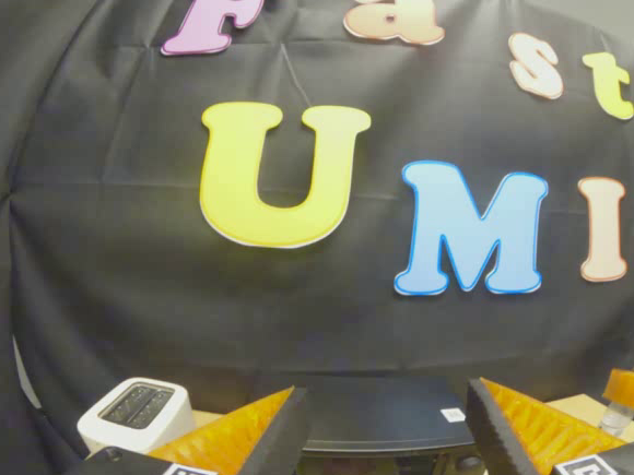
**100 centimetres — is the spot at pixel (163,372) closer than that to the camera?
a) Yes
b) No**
a) Yes

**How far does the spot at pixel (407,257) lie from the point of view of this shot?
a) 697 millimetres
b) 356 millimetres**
a) 697 millimetres

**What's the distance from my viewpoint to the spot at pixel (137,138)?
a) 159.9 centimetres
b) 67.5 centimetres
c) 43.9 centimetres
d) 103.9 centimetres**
b) 67.5 centimetres

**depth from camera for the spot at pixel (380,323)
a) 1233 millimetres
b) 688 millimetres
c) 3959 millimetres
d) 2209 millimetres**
b) 688 millimetres

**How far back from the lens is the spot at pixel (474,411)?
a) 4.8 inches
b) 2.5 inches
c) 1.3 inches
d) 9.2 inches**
a) 4.8 inches

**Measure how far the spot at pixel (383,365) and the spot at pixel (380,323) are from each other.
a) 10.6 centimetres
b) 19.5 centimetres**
a) 10.6 centimetres

